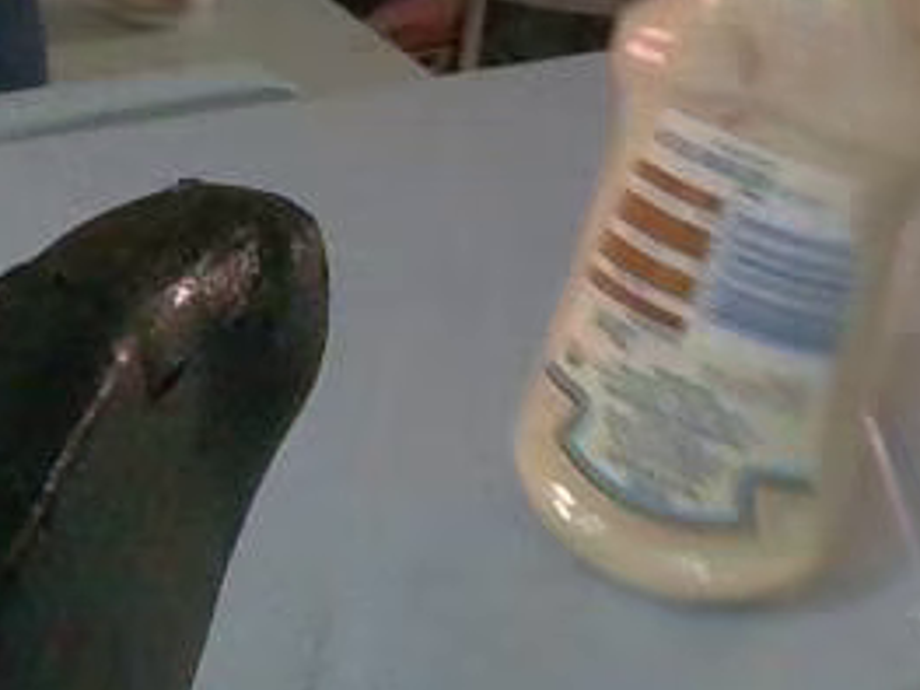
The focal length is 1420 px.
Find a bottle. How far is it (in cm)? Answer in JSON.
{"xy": [792, 96], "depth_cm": 20.9}
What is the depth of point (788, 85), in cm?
20.9
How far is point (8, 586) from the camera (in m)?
0.06
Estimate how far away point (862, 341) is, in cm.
22.1
